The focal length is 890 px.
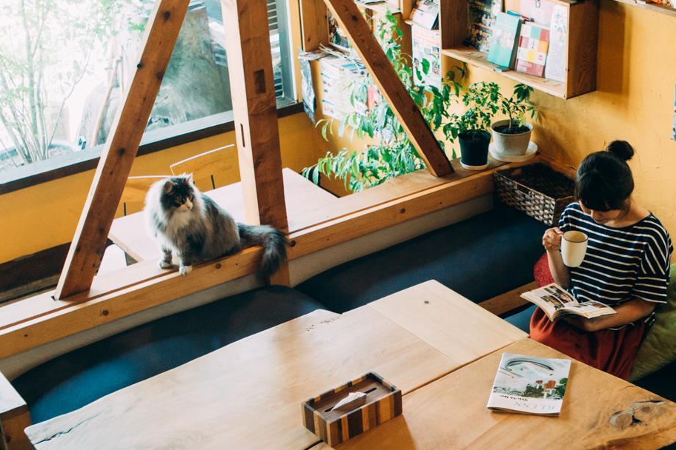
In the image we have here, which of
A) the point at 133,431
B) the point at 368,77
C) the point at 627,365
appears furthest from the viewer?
the point at 368,77

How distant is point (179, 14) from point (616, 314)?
1.85 metres

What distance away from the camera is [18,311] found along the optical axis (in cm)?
323

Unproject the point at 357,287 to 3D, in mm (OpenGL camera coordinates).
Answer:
(80, -253, -3586)

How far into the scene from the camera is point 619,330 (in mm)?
2900

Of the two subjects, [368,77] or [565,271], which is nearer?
[565,271]

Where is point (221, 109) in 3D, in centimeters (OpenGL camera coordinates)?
(-71, 70, -544)

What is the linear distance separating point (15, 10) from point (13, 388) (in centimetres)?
246

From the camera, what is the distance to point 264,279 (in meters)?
3.64

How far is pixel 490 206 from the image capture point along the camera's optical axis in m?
4.15

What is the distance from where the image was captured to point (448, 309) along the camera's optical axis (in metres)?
2.78

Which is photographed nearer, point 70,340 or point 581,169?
point 581,169

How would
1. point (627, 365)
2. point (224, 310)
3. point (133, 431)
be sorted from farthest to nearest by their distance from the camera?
1. point (224, 310)
2. point (627, 365)
3. point (133, 431)

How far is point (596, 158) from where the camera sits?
267cm

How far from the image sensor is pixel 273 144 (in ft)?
11.7

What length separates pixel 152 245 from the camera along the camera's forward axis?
380 centimetres

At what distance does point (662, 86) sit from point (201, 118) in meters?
2.86

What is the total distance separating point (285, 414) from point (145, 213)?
51.9 inches

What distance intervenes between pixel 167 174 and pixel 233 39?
195 centimetres

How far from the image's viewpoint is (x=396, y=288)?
3539 mm

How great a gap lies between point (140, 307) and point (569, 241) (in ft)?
5.38

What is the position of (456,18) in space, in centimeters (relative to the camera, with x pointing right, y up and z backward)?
(55, 97, -413)

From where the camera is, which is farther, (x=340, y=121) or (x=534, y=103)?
(x=340, y=121)
